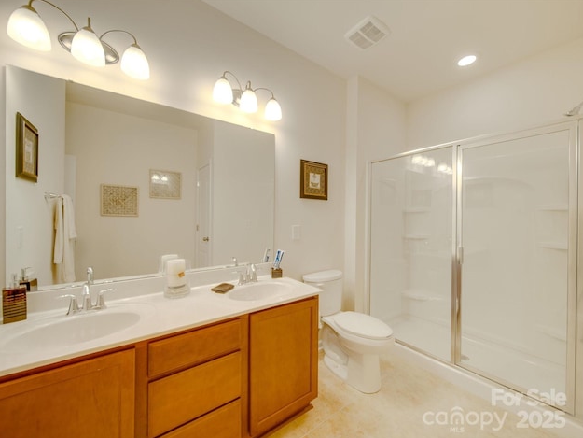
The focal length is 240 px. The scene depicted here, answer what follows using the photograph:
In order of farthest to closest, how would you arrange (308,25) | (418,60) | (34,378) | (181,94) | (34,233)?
1. (418,60)
2. (308,25)
3. (181,94)
4. (34,233)
5. (34,378)

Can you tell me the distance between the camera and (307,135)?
2.16 metres

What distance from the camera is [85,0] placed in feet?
4.00

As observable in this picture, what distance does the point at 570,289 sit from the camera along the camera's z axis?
1.50 metres

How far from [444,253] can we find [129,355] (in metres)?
2.61

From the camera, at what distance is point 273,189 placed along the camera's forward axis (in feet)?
6.31

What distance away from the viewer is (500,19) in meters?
1.72

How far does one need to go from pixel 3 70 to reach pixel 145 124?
1.83 ft

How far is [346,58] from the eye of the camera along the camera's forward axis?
2154 mm

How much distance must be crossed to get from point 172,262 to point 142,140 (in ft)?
2.39

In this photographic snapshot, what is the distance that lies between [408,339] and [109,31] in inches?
125

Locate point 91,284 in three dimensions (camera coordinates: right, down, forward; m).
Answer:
(-1.02, 0.33, 1.21)

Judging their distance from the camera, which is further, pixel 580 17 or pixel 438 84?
pixel 438 84

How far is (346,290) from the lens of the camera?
8.08ft

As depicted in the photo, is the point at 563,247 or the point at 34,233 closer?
the point at 34,233

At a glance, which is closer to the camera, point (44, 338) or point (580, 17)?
point (44, 338)

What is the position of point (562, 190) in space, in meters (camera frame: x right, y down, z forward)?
(2.07, -0.21, 1.84)

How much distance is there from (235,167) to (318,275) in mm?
1151

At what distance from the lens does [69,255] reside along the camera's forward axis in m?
1.20

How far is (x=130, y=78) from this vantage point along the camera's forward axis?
1340 millimetres

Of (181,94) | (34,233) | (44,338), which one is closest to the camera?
(44,338)

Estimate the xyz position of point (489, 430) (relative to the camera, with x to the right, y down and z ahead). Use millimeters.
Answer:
(1182, 1260, 1437)

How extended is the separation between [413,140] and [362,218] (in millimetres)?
1323
